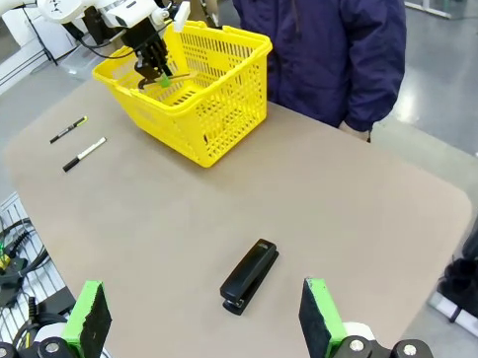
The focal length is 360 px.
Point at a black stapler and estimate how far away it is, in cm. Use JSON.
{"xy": [246, 276], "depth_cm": 50.3}
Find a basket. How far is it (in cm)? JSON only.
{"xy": [200, 115], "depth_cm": 60.7}
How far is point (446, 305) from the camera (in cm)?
109.9
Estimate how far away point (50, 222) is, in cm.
76.6
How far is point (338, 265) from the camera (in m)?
0.509
